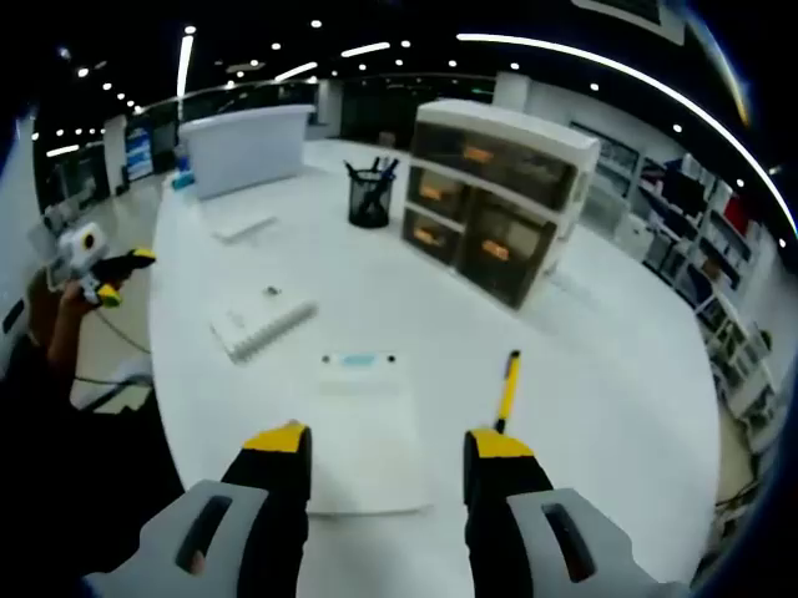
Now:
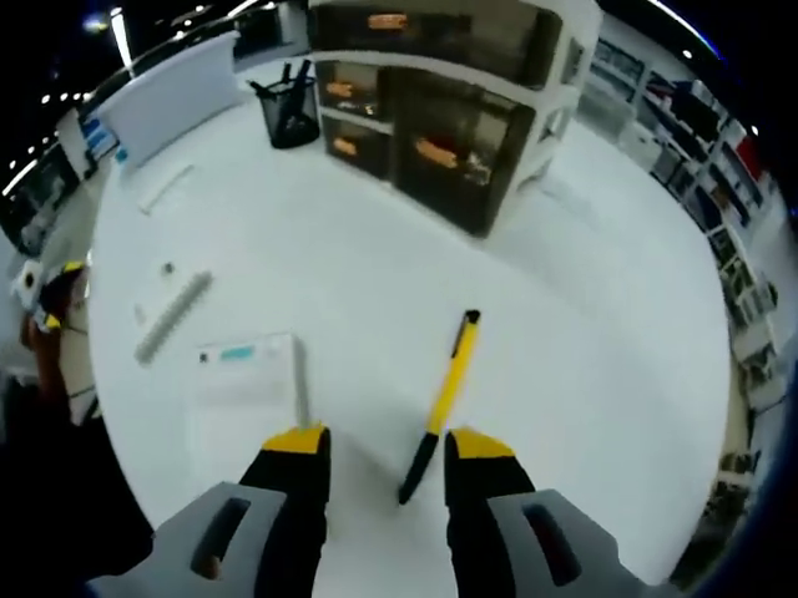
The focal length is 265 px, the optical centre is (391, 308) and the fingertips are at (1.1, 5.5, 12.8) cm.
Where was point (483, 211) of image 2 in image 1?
[517, 292]
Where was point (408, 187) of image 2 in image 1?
[468, 272]
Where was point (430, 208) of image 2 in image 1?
[482, 288]
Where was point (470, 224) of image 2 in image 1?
[509, 301]
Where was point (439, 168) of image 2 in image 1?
[496, 261]
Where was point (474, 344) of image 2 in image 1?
[518, 374]
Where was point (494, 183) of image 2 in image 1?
[526, 274]
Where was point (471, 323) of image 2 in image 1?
[516, 358]
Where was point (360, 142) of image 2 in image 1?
[436, 235]
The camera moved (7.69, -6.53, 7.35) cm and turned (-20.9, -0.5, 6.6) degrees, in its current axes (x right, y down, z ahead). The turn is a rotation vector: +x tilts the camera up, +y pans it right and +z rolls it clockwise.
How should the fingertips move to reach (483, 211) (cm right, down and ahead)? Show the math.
Same point in image 1: (517, 292)
Lens distortion: too large to triangulate
Estimated depth ≈ 18.9 cm
Right of the camera ≈ 7.2 cm
Down from the camera ≈ -7.6 cm
From the fingertips = (right, down, depth) − fingertips = (7.2, -7.6, 18.9) − (1.1, 5.5, 12.8) = (6.1, -13.1, 6.1) cm
Between the fingers? no
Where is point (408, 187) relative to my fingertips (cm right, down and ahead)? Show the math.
Same point in image 1: (468, 272)
Lens distortion: small
Without the rotation = (468, 272) rotated by (20.9, 0.5, -6.6) degrees = (470, 153)
Shift in x = 470 − 408 = 62 px
Pixels from centre = 470 − 391 = 79 px
Depth = (focal length × move right − pixels from centre × move ahead) ÷ shift = (265 × 7.69 − 79 × 7.35) ÷ 62 = (2037.85 − 580.65) ÷ 62 = 1457.2 ÷ 62 = 23.5 cm
Right of the camera ≈ 1.7 cm
Down from the camera ≈ -11.6 cm
From the fingertips = (right, down, depth) − fingertips = (1.7, -11.6, 23.5) − (1.1, 5.5, 12.8) = (0.6, -17.1, 10.7) cm
Between the fingers? no
